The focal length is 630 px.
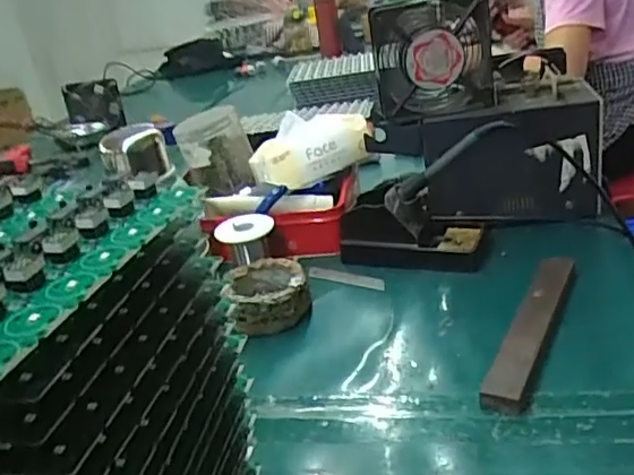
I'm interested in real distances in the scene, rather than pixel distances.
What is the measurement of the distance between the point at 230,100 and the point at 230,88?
0.047m

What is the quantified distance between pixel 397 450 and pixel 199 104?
5.321 feet

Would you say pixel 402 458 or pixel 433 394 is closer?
pixel 402 458

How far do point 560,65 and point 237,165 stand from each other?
513mm

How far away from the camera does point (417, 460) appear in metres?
0.431

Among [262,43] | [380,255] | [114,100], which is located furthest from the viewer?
[262,43]

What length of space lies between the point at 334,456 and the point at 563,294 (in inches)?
10.07

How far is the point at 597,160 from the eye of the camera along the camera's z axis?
0.693 metres

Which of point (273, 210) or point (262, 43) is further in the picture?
point (262, 43)

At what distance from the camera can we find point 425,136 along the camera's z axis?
671 millimetres

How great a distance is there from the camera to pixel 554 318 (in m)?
0.534

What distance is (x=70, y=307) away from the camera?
21.9 cm

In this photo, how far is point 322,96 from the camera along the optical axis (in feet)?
4.472

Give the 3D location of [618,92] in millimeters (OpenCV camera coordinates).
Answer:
(650, -314, 1343)

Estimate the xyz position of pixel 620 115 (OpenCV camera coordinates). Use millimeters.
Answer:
(654, -262, 1339)

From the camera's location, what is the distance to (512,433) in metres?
0.441

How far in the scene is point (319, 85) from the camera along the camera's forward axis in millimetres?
1355

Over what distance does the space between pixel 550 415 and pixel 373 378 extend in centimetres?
14.0

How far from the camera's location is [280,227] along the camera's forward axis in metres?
0.704

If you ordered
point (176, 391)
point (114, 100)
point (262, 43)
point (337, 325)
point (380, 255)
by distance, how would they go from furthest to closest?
point (262, 43), point (114, 100), point (380, 255), point (337, 325), point (176, 391)

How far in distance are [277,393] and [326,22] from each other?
1.099 meters

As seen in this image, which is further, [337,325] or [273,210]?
[273,210]

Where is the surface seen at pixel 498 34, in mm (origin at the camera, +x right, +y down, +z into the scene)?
(448, -501, 1545)
